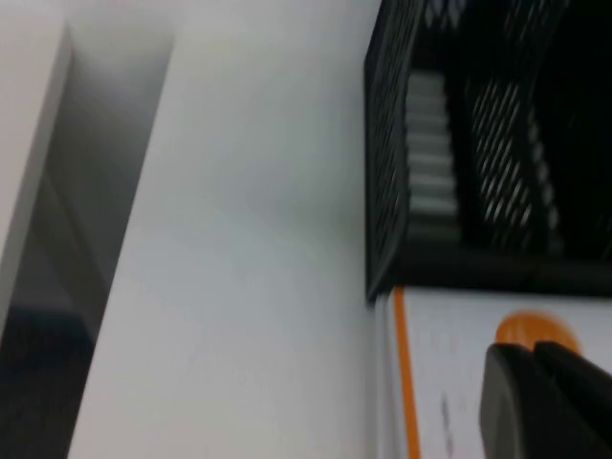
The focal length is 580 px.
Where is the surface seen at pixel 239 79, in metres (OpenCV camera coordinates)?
(-0.061, -0.152, 0.560)

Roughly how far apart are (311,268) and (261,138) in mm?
142

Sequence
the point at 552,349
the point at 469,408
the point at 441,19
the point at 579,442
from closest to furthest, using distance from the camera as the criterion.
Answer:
the point at 579,442
the point at 552,349
the point at 469,408
the point at 441,19

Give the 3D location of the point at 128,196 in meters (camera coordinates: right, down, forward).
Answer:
(-0.235, -0.055, 0.782)

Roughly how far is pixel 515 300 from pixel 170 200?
271mm

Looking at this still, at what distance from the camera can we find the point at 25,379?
1207mm

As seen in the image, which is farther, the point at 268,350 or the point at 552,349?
the point at 268,350

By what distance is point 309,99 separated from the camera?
55.6 cm

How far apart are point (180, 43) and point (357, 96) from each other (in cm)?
18.1

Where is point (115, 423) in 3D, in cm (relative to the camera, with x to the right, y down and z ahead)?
(-11.6, 11.5, 36.0)

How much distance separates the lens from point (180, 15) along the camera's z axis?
0.541m

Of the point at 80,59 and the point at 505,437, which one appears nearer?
the point at 505,437

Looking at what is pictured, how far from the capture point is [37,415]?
1173 mm

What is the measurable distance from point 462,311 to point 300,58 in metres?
0.325

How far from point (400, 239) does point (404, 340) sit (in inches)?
2.47

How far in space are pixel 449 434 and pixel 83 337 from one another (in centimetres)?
110.7

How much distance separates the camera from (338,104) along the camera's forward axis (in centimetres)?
55.8

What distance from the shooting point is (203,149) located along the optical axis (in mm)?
503

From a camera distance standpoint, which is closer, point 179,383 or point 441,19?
point 179,383

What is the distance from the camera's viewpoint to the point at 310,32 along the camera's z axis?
55.0 cm

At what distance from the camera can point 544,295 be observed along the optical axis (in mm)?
389

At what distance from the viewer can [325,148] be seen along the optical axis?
52.3 centimetres

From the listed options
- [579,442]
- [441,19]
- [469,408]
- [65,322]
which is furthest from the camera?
[65,322]
